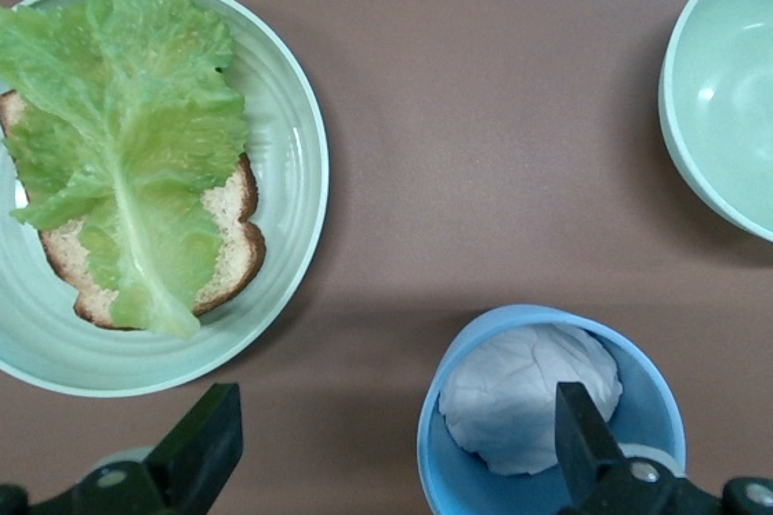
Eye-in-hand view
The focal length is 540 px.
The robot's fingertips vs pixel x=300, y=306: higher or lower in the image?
lower
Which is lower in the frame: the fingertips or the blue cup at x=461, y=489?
the blue cup at x=461, y=489
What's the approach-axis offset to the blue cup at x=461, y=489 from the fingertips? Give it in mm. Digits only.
18
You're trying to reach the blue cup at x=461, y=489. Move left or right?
right
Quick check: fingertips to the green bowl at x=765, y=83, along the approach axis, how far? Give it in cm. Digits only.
10.3
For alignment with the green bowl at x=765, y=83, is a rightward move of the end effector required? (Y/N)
Y
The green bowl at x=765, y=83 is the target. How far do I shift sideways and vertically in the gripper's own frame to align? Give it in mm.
right: 171 and up: 106
